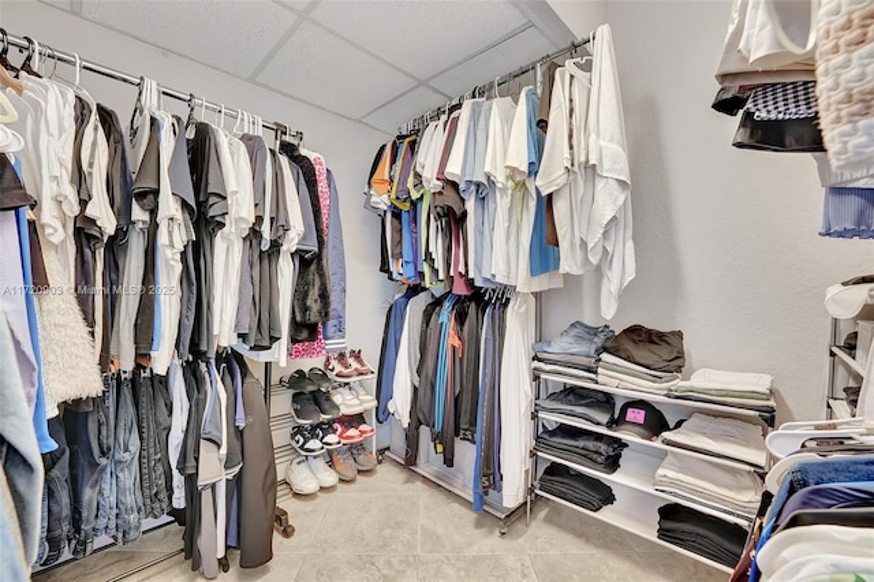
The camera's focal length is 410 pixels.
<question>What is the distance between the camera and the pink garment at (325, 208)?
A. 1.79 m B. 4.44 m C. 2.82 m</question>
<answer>A.</answer>
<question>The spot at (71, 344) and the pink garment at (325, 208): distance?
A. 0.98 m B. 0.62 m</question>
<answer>A.</answer>
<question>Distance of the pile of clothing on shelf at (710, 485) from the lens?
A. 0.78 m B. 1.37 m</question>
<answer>B.</answer>
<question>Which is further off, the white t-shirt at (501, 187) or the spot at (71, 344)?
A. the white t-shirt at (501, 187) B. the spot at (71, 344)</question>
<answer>A.</answer>
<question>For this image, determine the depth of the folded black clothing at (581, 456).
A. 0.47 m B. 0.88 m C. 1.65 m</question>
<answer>C.</answer>
